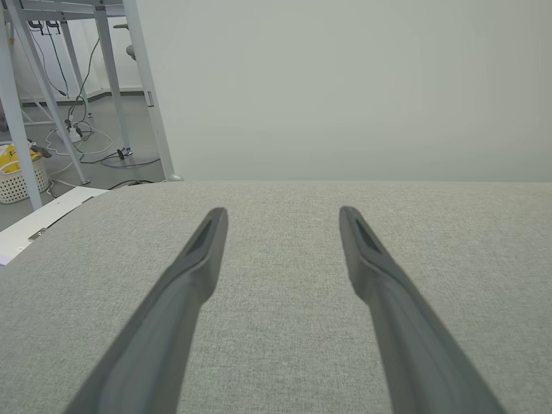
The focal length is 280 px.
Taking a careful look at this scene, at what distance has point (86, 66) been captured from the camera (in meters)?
2.361

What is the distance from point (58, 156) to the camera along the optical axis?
1.540m

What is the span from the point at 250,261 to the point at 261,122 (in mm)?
432

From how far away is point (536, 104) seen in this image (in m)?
0.553

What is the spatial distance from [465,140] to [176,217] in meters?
0.622

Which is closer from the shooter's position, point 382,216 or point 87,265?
point 87,265

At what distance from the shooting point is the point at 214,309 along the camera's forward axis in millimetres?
243

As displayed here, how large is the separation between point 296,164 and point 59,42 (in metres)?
2.423

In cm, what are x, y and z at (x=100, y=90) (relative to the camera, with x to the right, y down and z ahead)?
(-165.7, -110.7, 256.0)

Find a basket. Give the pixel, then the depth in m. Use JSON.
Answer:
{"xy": [10, 175], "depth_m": 1.100}

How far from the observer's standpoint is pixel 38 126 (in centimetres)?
207.8

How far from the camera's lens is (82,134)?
1.891m

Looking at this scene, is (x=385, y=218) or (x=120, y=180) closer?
(x=385, y=218)

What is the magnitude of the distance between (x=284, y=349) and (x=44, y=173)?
1.459 m

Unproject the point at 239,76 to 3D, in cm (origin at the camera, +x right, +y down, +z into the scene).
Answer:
(-7.7, -27.9, 58.6)

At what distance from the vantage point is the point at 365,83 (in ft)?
1.859

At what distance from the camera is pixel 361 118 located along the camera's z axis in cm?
60.8
